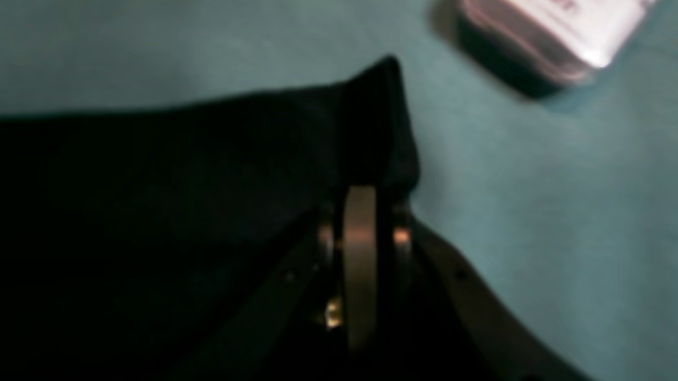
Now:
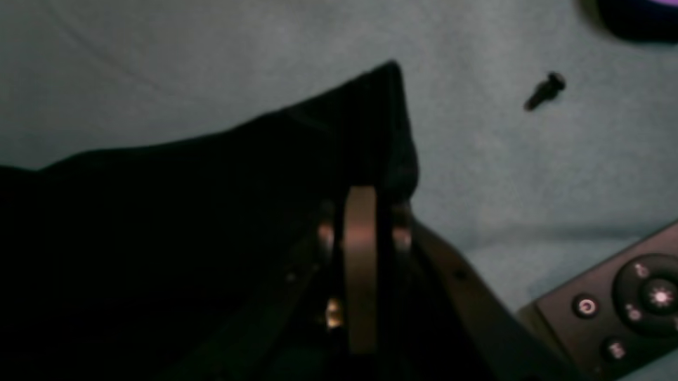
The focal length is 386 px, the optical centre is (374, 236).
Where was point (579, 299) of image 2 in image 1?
out of view
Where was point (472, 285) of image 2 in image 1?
on the gripper
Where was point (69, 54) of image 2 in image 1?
out of view
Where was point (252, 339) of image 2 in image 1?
on the gripper
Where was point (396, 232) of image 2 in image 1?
on the gripper
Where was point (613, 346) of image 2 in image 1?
out of view
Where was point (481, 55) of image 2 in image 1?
out of view
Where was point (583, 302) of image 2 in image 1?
out of view
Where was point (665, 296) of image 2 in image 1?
out of view
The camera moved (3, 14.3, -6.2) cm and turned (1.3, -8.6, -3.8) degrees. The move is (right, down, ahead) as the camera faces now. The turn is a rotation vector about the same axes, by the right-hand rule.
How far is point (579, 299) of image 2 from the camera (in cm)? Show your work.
Match in image 1: out of view, so can't triangulate
Estimated depth ≈ 14.7 cm
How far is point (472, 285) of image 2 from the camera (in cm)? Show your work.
Match in image 1: it moves with the camera, so can't triangulate
Estimated depth ≈ 8.1 cm
